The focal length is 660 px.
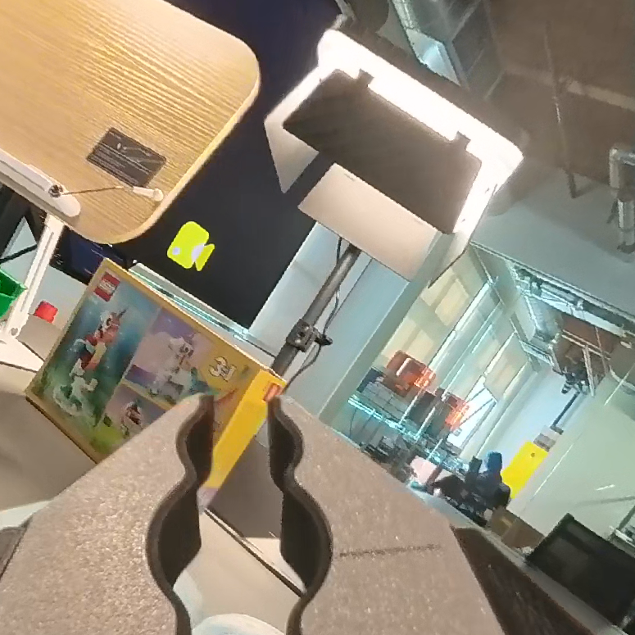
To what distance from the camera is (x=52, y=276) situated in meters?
3.236

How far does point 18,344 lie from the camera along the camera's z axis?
0.704 meters

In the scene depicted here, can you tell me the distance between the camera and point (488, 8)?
4071mm

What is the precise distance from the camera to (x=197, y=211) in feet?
7.263

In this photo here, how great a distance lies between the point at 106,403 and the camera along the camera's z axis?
521 millimetres

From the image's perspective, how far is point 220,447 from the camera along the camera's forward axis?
48.1 centimetres

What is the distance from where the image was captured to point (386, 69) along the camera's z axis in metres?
0.645

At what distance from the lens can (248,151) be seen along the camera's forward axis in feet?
7.518
